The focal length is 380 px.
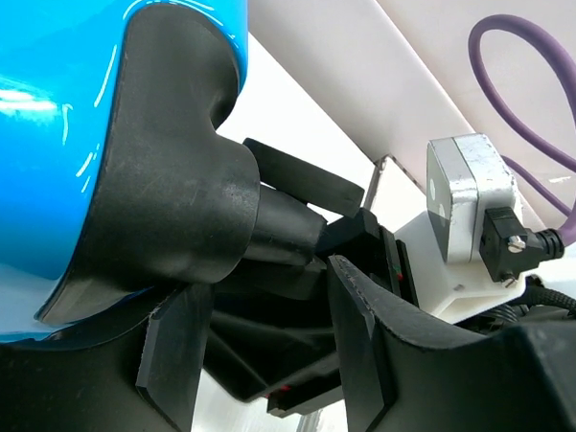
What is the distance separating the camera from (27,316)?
3.68 inches

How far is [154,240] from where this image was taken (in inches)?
3.75

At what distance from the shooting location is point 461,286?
14.5 cm

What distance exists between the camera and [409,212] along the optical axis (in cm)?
61.5

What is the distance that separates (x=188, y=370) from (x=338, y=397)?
0.08 metres

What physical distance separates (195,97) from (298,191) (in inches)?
2.80

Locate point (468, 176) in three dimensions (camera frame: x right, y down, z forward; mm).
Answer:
(64, -14, 132)

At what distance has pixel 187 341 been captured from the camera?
0.354 feet

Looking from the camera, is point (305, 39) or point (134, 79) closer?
point (134, 79)

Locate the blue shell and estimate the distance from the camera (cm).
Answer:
(32, 129), 7.6 cm

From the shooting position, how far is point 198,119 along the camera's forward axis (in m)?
0.10

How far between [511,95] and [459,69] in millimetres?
80

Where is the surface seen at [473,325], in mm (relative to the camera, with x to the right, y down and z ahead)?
(90, 53, 180)

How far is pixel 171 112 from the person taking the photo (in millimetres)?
98

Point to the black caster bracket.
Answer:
(175,196)

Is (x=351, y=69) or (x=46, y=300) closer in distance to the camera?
(x=46, y=300)

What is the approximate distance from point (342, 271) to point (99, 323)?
0.07 meters

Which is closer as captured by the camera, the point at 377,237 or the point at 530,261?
the point at 530,261

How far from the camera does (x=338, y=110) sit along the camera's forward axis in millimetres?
619
